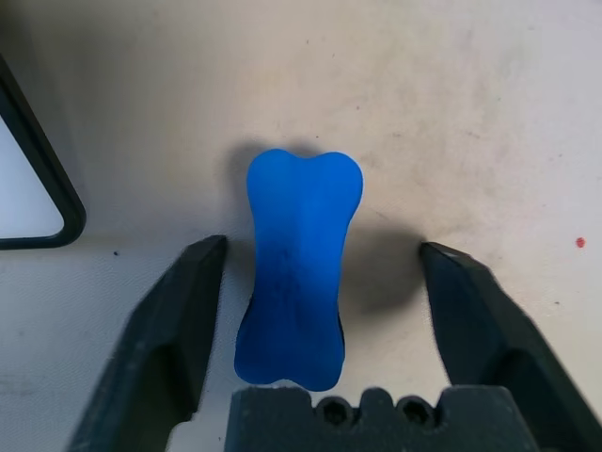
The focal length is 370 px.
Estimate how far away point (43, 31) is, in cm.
11.7
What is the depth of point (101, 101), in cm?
12.0
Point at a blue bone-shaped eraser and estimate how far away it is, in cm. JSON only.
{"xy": [296, 273], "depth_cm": 11.2}
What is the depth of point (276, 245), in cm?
11.2
